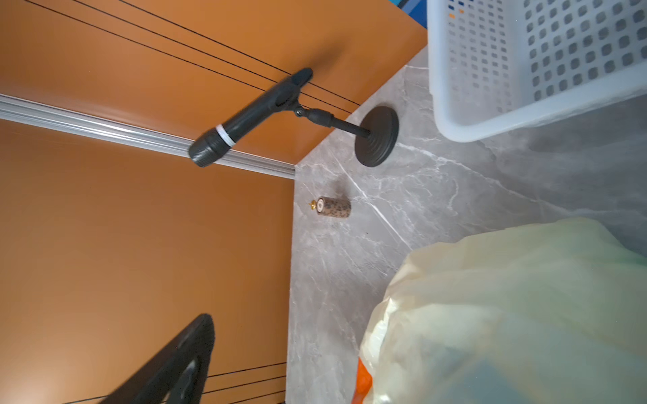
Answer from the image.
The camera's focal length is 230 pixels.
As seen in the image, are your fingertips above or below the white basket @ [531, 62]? Below.
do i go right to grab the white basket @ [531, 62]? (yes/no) Yes.
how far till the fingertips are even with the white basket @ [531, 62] About 21.8 centimetres.
